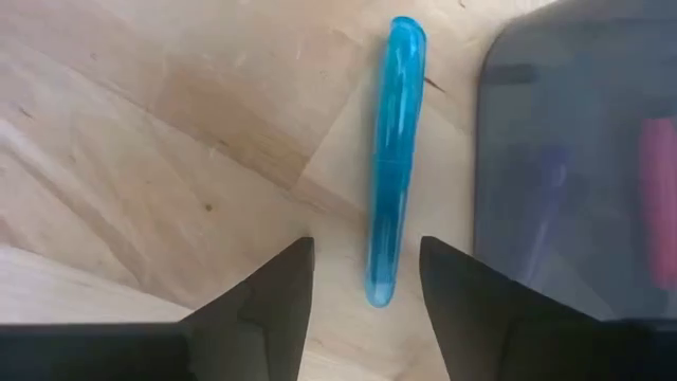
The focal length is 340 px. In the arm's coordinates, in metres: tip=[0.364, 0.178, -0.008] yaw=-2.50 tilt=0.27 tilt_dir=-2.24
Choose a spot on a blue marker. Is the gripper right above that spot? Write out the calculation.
Blue marker: at (395, 159)
Spot straight below the gripper: (368, 250)
Error right in the image ≈ 0.007 m
Error up in the image ≈ 0.030 m
Image right, in the arm's axes = (cos(yaw), sin(yaw)) = (cos(-2.50), sin(-2.50)) = (-0.801, -0.598)
Image up, in the arm's axes = (-sin(yaw), cos(yaw)) = (0.598, -0.801)
Move = error right × image right + error up × image up = 0.007 × (-0.801, -0.598) + 0.030 × (0.598, -0.801) = (0.012, -0.028) m
Goal = tip + move = (0.364, 0.178) + (0.012, -0.028) = (0.376, 0.150) m
Length of the move = √(0.012² + (-0.028)²) = 0.030 m
Lined up (within 0.02 m)? 0.030 ≥ 0.02, so no
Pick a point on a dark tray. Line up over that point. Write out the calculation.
Dark tray: at (577, 148)
Spot straight below the gripper: (368, 250)
Error right in the image ≈ 0.073 m
Error up in the image ≈ 0.031 m
Image right, in the arm's axes = (cos(yaw), sin(yaw)) = (cos(-2.50), sin(-2.50)) = (-0.801, -0.598)
Image up, in the arm's axes = (-sin(yaw), cos(yaw)) = (0.598, -0.801)
Move = error right × image right + error up × image up = 0.073 × (-0.801, -0.598) + 0.031 × (0.598, -0.801) = (-0.040, -0.068) m
Goal = tip + move = (0.364, 0.178) + (-0.040, -0.068) = (0.324, 0.110) m
Length of the move = √((-0.040)² + (-0.068)²) = 0.079 m
Lined up already (within 0.02 m)? 0.079 ≥ 0.02, so no
